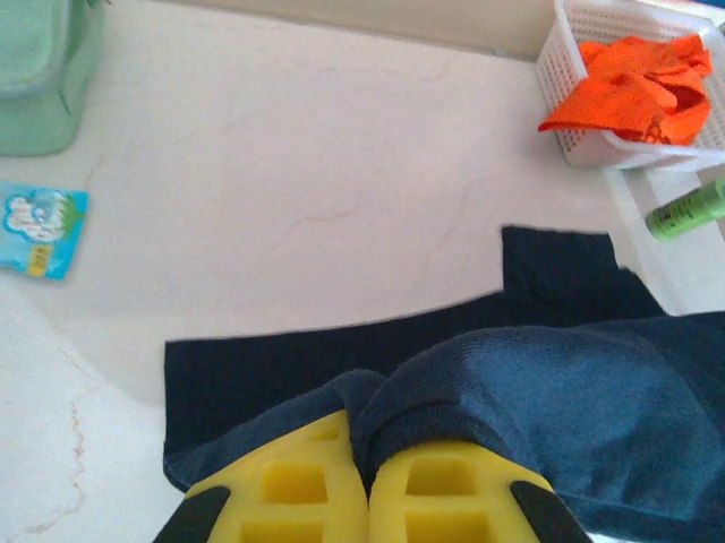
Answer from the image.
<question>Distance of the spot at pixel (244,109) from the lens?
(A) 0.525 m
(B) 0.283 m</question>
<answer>(A) 0.525 m</answer>
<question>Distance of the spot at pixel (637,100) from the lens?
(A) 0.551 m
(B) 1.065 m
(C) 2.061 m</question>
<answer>(A) 0.551 m</answer>
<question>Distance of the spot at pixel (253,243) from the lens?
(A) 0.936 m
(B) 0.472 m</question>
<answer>(B) 0.472 m</answer>
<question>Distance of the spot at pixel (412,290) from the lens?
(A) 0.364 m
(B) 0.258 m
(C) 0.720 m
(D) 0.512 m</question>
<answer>(D) 0.512 m</answer>
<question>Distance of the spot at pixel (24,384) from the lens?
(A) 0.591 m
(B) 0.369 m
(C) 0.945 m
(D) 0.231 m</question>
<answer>(B) 0.369 m</answer>
